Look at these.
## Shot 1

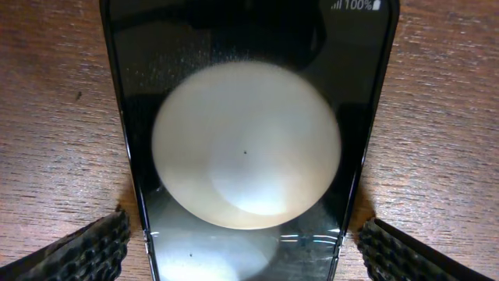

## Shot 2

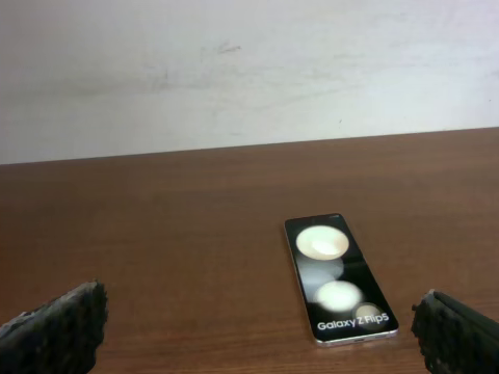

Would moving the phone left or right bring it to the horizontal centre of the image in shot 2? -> left
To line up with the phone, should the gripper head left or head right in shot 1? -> right
